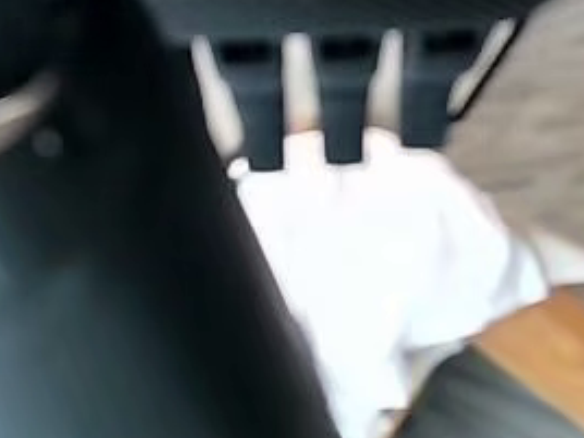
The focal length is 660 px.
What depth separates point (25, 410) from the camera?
0.078 m

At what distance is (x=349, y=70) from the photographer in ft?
0.393

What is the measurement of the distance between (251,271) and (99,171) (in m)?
0.025

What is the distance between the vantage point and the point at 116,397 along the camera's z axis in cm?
7.7

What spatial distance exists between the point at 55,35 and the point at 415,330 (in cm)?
81.0

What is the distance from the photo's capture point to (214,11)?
0.239ft

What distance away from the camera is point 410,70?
122mm

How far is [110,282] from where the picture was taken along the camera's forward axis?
0.229 feet

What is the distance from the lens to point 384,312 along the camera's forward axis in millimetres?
814

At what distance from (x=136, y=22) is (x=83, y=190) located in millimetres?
18

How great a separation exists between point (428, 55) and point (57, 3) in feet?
0.232

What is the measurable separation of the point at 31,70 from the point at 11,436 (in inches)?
1.68

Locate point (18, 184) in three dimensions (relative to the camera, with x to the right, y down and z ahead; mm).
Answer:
(-25, -3, 63)

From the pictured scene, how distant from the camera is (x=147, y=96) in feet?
0.228

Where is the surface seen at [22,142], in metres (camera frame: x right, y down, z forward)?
(-0.025, -0.007, 0.063)

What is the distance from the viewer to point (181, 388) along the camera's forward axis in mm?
79

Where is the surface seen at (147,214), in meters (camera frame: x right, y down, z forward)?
(-0.015, -0.001, 0.071)
